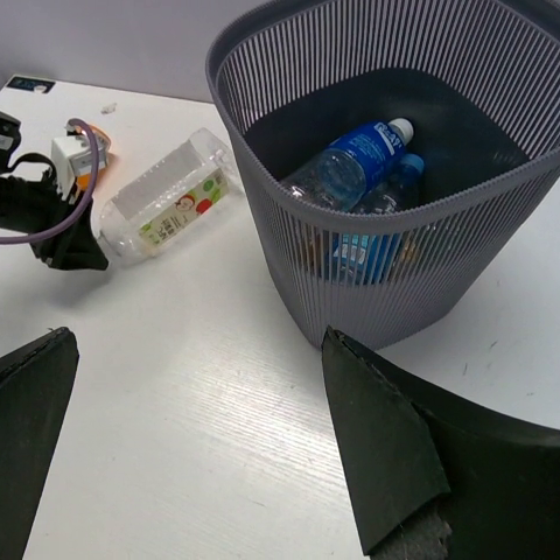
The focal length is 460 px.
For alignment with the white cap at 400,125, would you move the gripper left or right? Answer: right
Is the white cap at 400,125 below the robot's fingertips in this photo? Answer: no
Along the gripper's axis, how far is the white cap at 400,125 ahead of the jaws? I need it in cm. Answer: around 36.2 cm
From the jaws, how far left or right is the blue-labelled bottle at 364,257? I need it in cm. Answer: right by 10.4 cm
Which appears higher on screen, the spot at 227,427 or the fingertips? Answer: the fingertips
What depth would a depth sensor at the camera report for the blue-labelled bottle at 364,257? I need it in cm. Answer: around 30.8 cm
